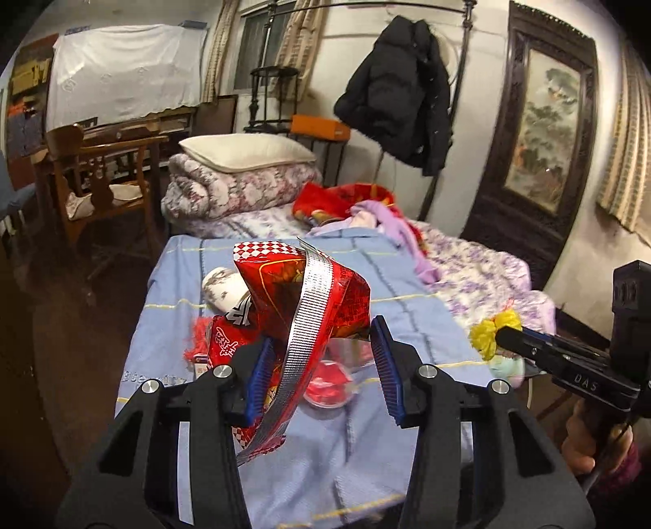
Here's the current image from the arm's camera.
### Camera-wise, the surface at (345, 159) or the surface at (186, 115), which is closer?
The surface at (345, 159)

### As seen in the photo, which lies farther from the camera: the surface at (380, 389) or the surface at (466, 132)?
The surface at (466, 132)

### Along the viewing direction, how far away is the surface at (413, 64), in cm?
69.7 cm

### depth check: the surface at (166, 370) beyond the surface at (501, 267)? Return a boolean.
False

